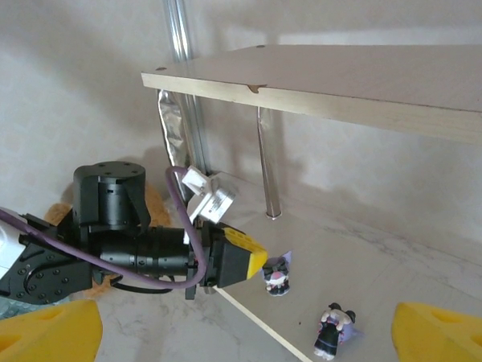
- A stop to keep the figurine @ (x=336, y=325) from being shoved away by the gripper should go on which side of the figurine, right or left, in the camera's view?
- Right.
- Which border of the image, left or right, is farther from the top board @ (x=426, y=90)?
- Left.
